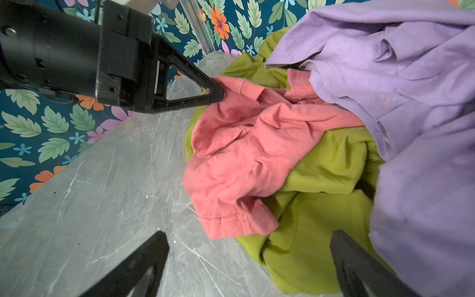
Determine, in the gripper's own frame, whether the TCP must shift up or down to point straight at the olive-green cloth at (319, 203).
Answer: down
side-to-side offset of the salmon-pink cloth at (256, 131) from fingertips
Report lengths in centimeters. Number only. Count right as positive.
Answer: +1.2
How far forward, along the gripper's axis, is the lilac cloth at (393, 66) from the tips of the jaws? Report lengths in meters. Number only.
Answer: 0.131
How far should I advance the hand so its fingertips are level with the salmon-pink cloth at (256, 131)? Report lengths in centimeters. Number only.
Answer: 12.3
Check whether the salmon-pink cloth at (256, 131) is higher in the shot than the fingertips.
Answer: yes
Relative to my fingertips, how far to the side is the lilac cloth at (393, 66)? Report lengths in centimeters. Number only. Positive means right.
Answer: +15.7
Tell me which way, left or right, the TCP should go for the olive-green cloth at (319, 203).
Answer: right
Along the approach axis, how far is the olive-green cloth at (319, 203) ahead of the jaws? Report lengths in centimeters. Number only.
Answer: 6.4
